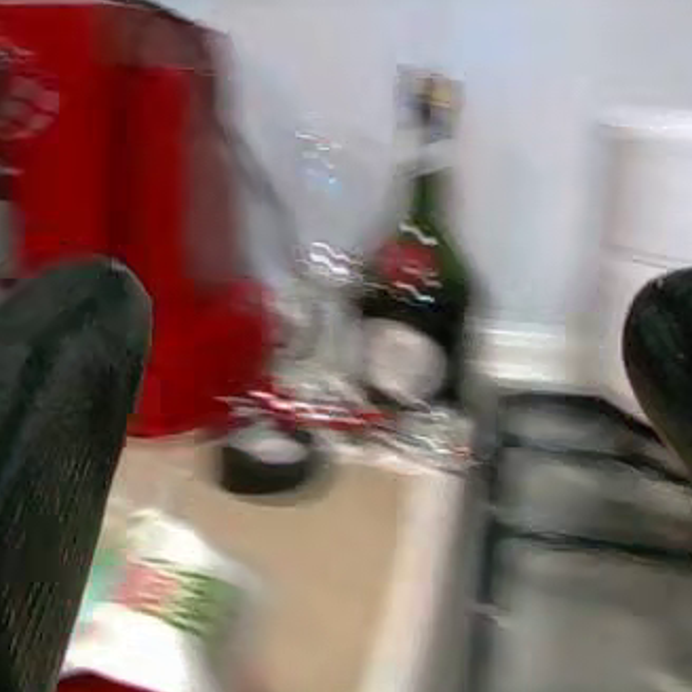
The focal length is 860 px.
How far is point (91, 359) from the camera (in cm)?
7.9
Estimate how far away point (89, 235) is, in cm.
54.0
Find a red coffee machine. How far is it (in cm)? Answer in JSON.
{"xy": [72, 91], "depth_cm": 52.5}
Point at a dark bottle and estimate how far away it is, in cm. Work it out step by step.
Location: (416, 275)
Opposite edges: (415, 74), (415, 404)
Size in pixels = 404 − 74 = 330 px
Physical size ≈ 23.0 cm
Distance from the camera = focal length × physical size ÷ size in pixels = 860 × 23.0 ÷ 330 = 59.9 cm
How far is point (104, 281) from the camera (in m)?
0.09
